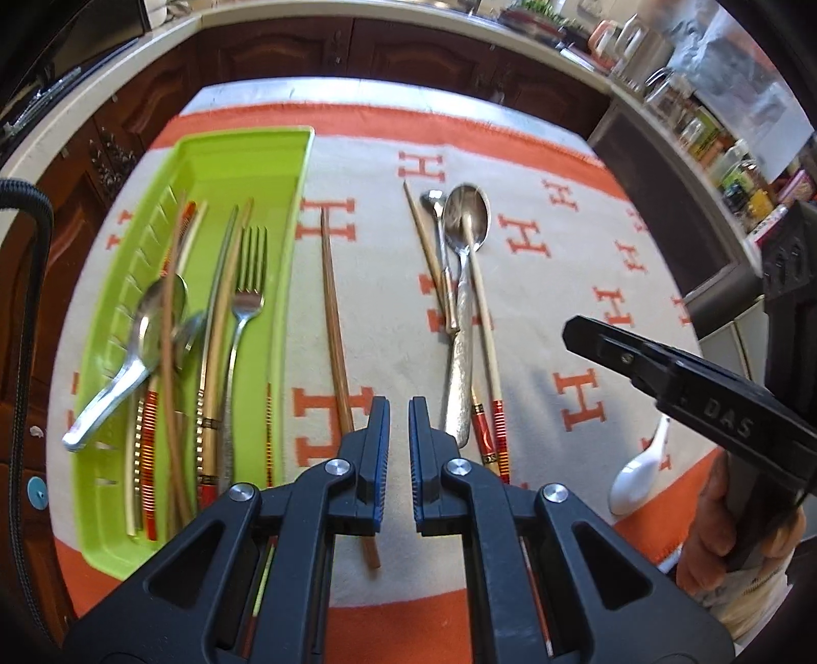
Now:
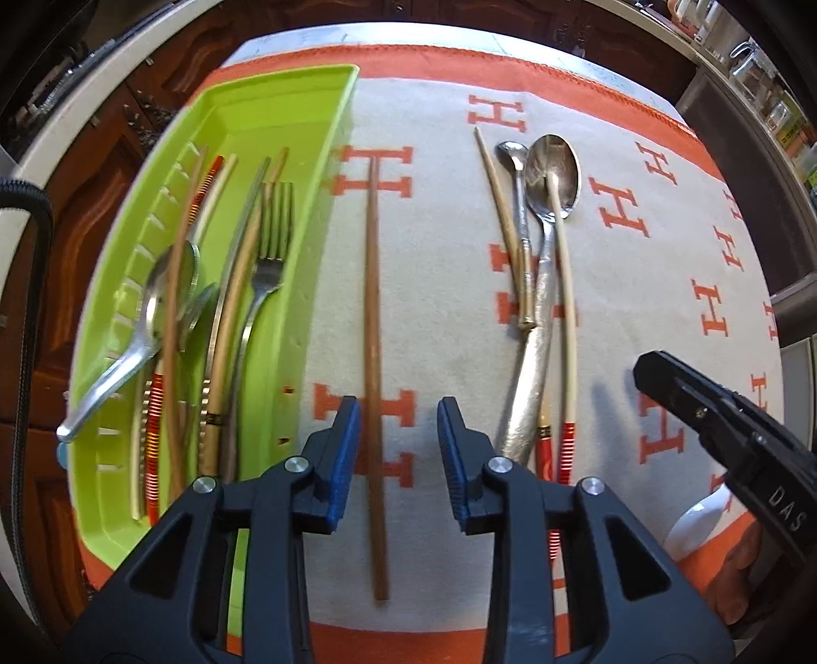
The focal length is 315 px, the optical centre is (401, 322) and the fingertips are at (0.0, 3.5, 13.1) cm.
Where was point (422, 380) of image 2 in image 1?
[376, 378]
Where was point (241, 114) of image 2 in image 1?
[210, 165]
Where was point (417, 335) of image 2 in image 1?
[369, 345]
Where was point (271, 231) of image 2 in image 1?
[249, 266]
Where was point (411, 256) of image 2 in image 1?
[359, 286]
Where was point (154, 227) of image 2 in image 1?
[141, 260]
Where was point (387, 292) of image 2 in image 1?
[343, 314]
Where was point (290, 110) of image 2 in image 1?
[254, 164]
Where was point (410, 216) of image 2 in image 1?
[356, 254]
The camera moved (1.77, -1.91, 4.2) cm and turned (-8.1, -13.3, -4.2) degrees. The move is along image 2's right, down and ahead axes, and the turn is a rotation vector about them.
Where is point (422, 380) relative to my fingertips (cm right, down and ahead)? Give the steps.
Same point in image 1: (376, 378)
Lens distortion: small
Without the rotation = (376, 378) rotated by (8.1, 13.3, 4.2) degrees = (447, 334)
Shift in y = 334 - 380 = -46 px
Pixels from centre = 334 - 322 = 12 px
Depth = (focal length · move down - pixels from centre · move ahead) / shift = (315 · (-1.91) - 12 · 4.2) / (-46) = (-601.65 - 50.4) / (-46) = -652.05 / (-46) = 14.2 cm
Right of the camera = (x - centre x) · depth / focal length = (422 - 401) · 14.2 / 315 = 0.9 cm
Down from the camera = (y - centre y) · depth / focal length = (380 - 322) · 14.2 / 315 = 2.6 cm
Offset = (right, down, depth) - fingertips = (0.9, 2.6, 14.2) - (0.0, 3.5, 13.1) = (0.9, -0.9, 1.1) cm
Would the fingertips close on that exact spot? maybe
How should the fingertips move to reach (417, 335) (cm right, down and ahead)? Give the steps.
Same point in image 1: (369, 345)
Lens distortion: small
Without the rotation = (369, 345) rotated by (8.1, 13.3, 4.2) degrees = (443, 301)
Shift in y = 301 - 335 = -34 px
Pixels from centre = 301 - 322 = -21 px
Depth = (focal length · move down - pixels from centre · move ahead) / shift = (315 · (-1.91) - (-21) · 4.2) / (-34) = (-601.65 - (-88.2)) / (-34) = -513.45 / (-34) = 15.1 cm
Right of the camera = (x - centre x) · depth / focal length = (417 - 401) · 15.1 / 315 = 0.8 cm
Down from the camera = (y - centre y) · depth / focal length = (335 - 322) · 15.1 / 315 = 0.6 cm
Offset = (right, down, depth) - fingertips = (0.8, 0.6, 15.1) - (0.0, 3.5, 13.1) = (0.8, -2.9, 2.0) cm
Would the fingertips close on that exact spot? no
